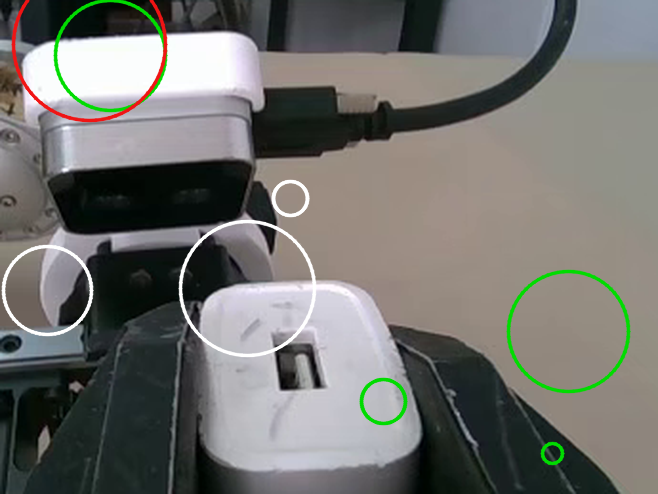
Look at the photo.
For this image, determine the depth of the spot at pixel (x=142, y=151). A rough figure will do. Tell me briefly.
Around 15 cm.

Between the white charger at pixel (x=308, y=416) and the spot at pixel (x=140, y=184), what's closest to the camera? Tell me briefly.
the white charger at pixel (x=308, y=416)

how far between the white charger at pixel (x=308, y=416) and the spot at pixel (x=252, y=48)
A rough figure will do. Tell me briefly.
Somewhere around 10 cm.

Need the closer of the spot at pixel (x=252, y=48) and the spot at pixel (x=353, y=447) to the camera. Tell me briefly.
The spot at pixel (x=353, y=447) is the nearer one.

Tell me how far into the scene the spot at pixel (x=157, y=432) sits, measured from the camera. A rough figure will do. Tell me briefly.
Its depth is about 6 cm.

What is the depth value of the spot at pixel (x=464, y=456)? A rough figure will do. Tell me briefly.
7 cm, roughly.

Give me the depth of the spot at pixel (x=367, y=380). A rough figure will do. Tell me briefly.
8 cm.

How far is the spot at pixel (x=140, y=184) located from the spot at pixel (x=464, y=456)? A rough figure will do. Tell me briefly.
Best guess: 11 cm.

